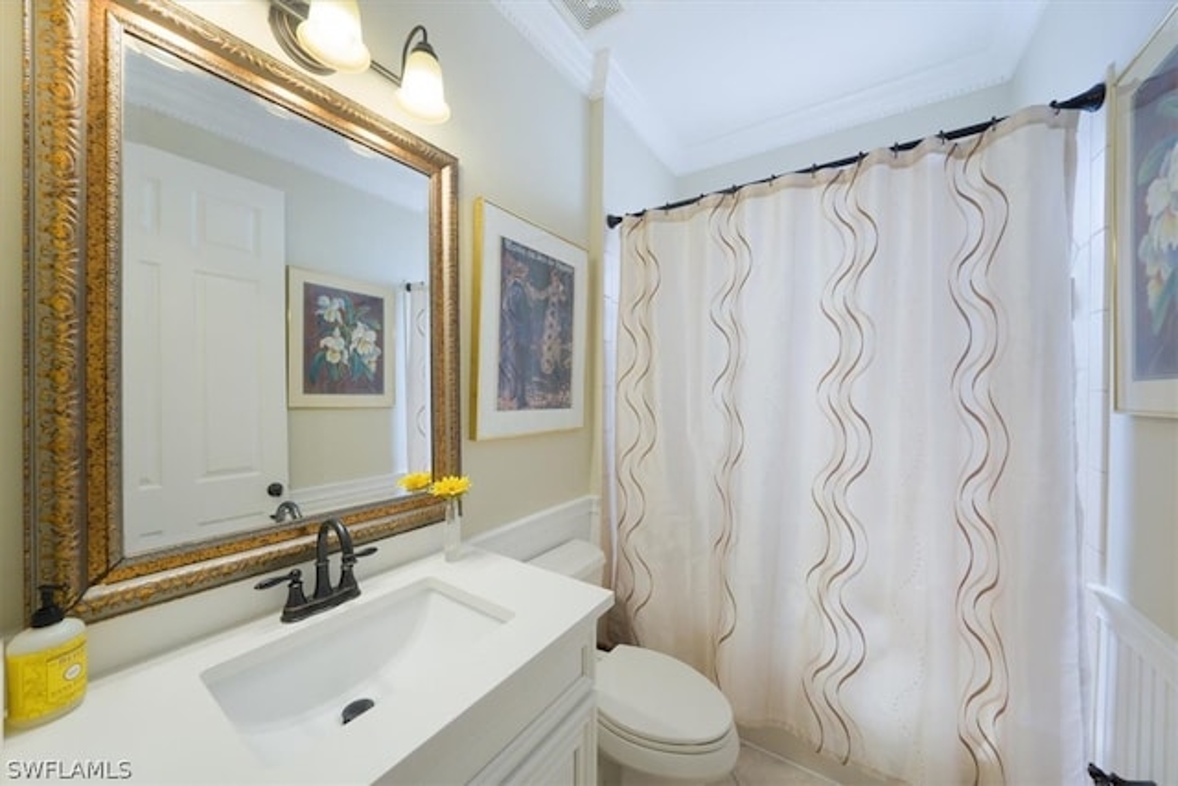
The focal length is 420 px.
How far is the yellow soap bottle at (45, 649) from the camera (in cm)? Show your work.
Opposite edges: (43, 584), (42, 725)
Actual size ~ 17.7 cm
Apparent size = sqrt((43 - 42)**2 + (725 - 584)**2) = 141 px
Distance from the camera = focal length * actual size / apparent size = 420 * 17.7 / 141 = 52.7 cm
